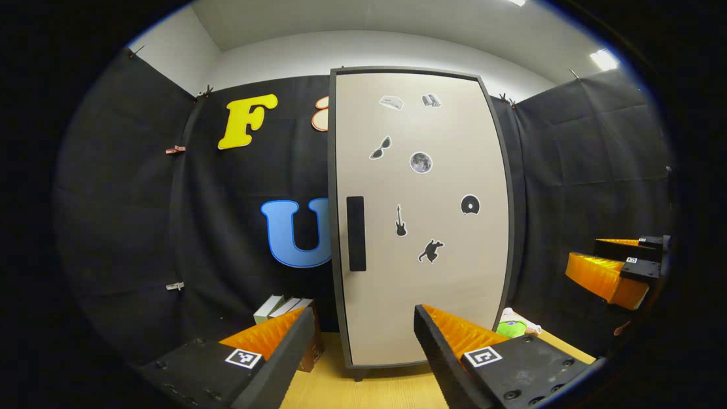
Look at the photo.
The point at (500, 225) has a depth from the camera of 15 inches.
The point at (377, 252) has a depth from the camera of 15 inches.
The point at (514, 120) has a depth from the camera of 38 inches.
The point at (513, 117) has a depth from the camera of 38 inches.
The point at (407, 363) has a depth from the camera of 15 inches.
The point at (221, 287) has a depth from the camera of 29 inches.
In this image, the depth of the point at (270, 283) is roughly 31 inches.
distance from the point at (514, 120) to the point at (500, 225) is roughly 44 inches
